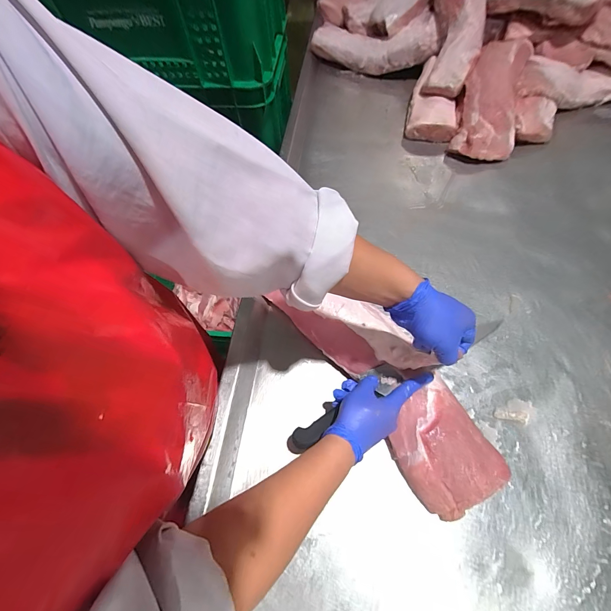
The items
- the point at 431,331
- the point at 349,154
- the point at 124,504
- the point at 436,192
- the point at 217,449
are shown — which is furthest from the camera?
the point at 349,154

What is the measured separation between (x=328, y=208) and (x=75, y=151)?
199mm

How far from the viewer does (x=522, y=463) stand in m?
0.455

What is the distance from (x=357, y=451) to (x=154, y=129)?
375 mm

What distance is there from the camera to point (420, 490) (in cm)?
42.6

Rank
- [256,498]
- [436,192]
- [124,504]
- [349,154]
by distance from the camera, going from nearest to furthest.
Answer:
[124,504] < [256,498] < [436,192] < [349,154]

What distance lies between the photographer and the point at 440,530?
425 millimetres

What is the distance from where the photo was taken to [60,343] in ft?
0.618

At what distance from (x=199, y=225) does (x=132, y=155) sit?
64mm

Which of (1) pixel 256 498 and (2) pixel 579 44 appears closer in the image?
(1) pixel 256 498

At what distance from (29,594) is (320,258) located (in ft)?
0.927

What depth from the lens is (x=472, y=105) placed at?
780 mm

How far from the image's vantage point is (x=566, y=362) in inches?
20.67

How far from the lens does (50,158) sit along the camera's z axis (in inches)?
7.99

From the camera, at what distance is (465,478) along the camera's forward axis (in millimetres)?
407

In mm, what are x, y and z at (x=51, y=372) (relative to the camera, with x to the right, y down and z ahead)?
(-148, 39, 185)

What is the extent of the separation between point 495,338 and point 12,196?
0.634 metres

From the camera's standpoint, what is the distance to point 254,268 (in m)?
0.299

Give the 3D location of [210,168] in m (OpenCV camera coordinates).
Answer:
(-0.076, -0.110, 0.254)

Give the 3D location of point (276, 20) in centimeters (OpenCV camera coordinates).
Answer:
(-6.8, -67.7, 75.2)

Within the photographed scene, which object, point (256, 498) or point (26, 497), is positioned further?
point (256, 498)

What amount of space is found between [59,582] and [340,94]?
1.225m

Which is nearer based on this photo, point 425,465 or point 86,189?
point 86,189
